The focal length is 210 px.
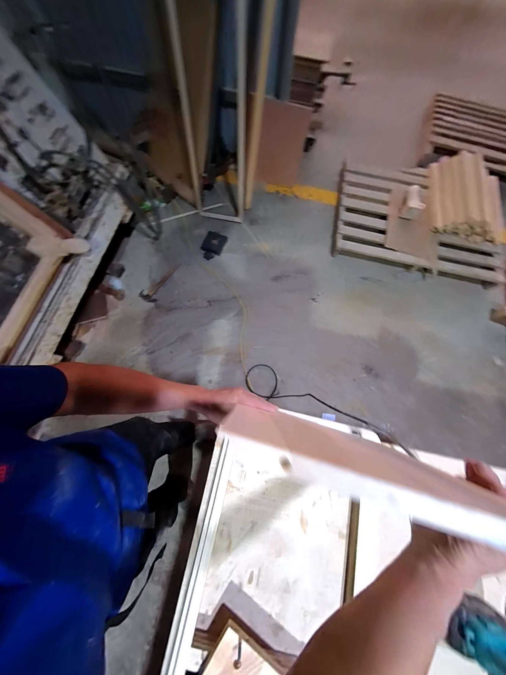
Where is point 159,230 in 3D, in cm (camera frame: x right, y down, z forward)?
(-65.9, -75.4, 150.5)

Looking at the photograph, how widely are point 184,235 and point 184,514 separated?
1764mm

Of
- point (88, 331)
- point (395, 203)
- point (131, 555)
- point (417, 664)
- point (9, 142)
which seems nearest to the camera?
point (417, 664)

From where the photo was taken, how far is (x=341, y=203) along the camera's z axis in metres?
1.615

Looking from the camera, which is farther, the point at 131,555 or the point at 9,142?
the point at 9,142

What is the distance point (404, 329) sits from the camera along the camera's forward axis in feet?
4.777

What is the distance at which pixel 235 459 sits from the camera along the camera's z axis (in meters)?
0.542

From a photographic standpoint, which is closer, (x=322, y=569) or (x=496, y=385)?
(x=322, y=569)

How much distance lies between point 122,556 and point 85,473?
169mm

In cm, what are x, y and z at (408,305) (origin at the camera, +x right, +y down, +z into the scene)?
(109.2, -22.5, 149.5)

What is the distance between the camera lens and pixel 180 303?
145.0 cm

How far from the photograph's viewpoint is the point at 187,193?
1.571 metres

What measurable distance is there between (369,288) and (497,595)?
142.8 cm

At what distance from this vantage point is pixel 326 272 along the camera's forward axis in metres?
1.568

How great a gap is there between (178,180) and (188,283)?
772 mm

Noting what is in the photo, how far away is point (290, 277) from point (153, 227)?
1.030 metres

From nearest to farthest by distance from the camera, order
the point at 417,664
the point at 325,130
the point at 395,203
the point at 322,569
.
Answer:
1. the point at 417,664
2. the point at 322,569
3. the point at 395,203
4. the point at 325,130

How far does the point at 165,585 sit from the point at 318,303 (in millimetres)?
1786

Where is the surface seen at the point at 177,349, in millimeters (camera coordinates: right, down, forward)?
(-489, 80, 1367)

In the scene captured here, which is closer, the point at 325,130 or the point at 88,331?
the point at 88,331

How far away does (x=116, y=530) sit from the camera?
326 mm

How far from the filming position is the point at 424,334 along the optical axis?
1449mm

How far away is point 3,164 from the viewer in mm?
879
